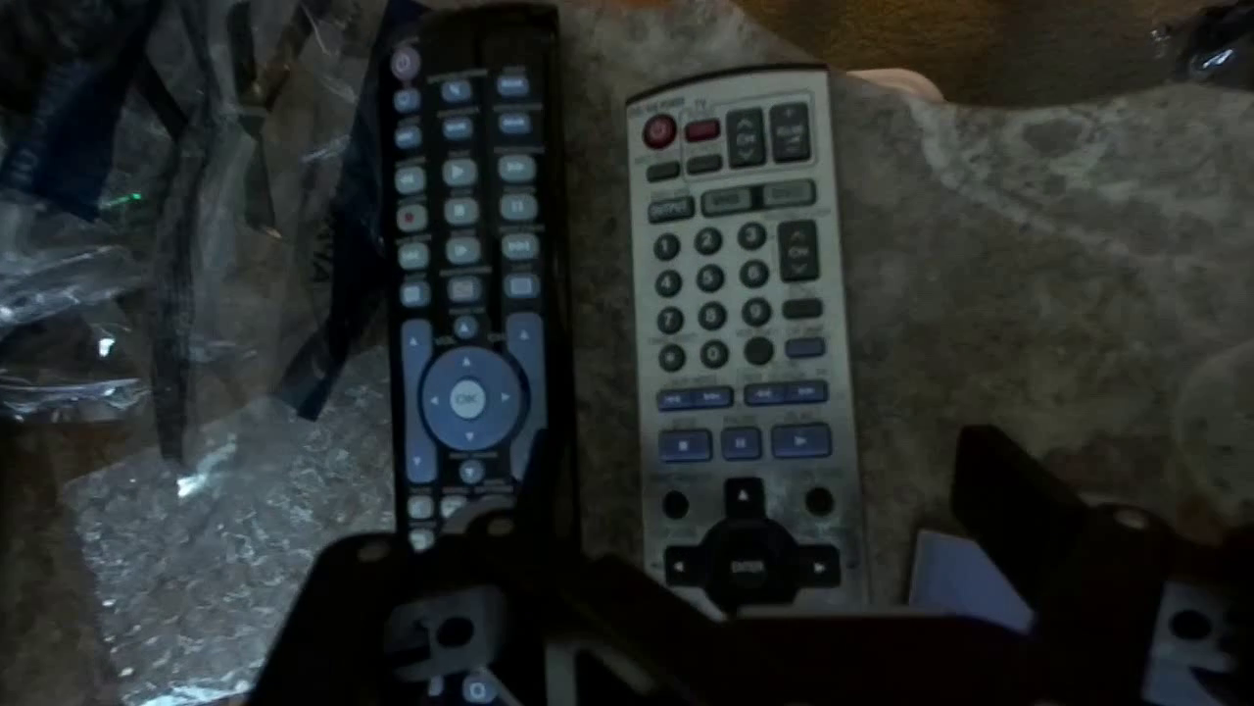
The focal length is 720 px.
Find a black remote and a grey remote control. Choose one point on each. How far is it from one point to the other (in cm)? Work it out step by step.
Black remote: at (467, 76), depth ≈ 17.7 cm
Grey remote control: at (750, 486), depth ≈ 17.6 cm
Gap across the image ≈ 12.3 cm
Depth gap = 17.7 - 17.6 = 0.1 cm
Straight-line distance = √(gap across the image² + depth gap²) = √(12.3² + 0.1²) = 12.3 cm
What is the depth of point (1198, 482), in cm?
16.1
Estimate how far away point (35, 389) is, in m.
0.207
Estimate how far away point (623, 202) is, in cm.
19.3
